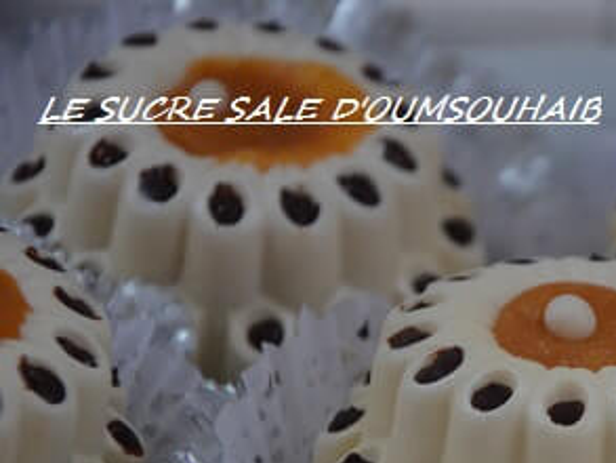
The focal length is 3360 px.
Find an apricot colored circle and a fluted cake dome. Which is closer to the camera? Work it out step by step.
Apricot colored circle: at (261, 133), depth ≈ 31.8 cm
Fluted cake dome: at (585, 461), depth ≈ 27.9 cm
Depths: 27.9 < 31.8
Closer: fluted cake dome
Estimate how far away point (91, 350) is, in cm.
29.1
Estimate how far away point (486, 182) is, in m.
0.357
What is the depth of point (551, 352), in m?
0.285
